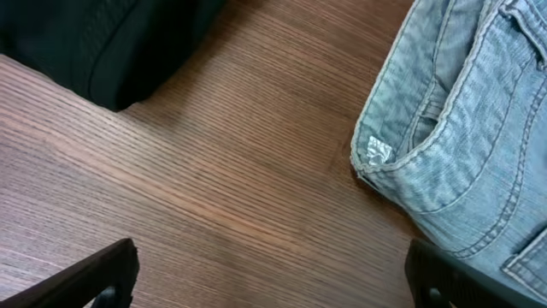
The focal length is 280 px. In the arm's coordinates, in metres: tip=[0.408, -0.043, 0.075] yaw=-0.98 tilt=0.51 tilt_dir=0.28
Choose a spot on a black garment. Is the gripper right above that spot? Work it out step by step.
Black garment: at (108, 46)
Going straight down, the gripper lands at: (249, 210)
Gap right in the picture ≈ -0.067 m
Gap up in the picture ≈ 0.080 m
Picture right, in the arm's axes = (cos(yaw), sin(yaw)) = (cos(-0.98), sin(-0.98)) = (0.557, -0.830)
Picture up, in the arm's axes = (-sin(yaw), cos(yaw)) = (0.830, 0.557)
Move = gap right · picture right + gap up · picture up = -0.067 · (0.557, -0.830) + 0.080 · (0.830, 0.557) = (0.029, 0.100) m
Goal = tip + move = (0.408, -0.043) + (0.029, 0.100) = (0.437, 0.057) m
Distance to move = √(0.029² + 0.100²) = 0.104 m
Lined up (within 0.02 m)? 0.104 ≥ 0.02, so no
